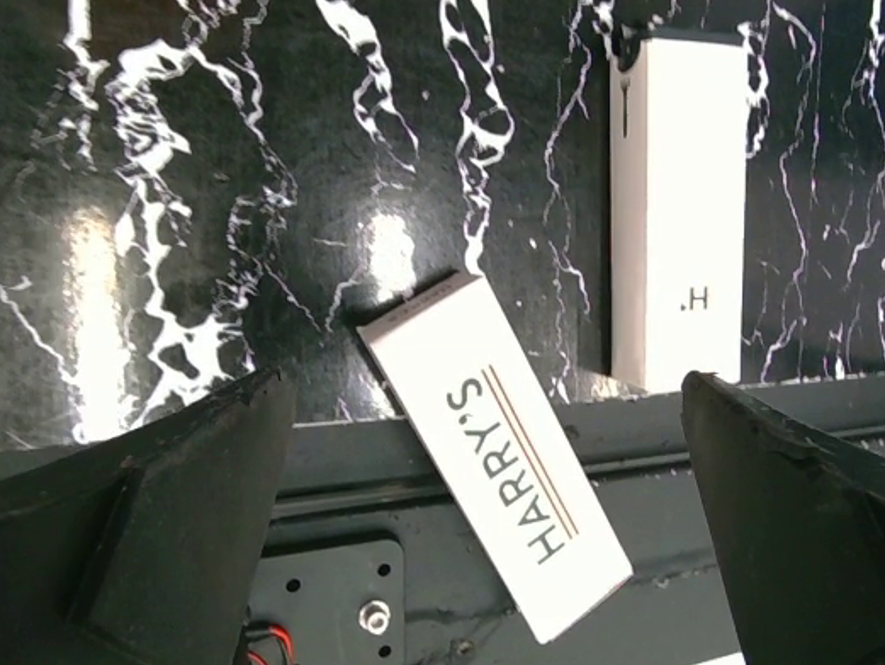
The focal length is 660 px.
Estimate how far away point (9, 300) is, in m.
0.248
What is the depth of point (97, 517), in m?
0.074
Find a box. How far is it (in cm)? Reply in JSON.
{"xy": [447, 351], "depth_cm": 27.8}
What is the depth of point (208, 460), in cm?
10.2
